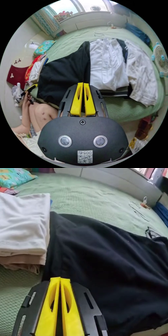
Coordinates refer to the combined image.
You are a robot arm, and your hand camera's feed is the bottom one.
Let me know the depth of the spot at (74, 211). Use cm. It's roughly 44.7 centimeters from the lens.
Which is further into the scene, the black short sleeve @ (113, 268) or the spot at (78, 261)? The black short sleeve @ (113, 268) is deeper.
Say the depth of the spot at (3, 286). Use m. It's roughly 0.178 meters from the lens.
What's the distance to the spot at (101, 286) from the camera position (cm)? 25.1 centimeters or so.
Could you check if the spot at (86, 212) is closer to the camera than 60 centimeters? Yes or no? yes
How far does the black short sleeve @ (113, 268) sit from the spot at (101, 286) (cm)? It's about 7.5 centimeters.
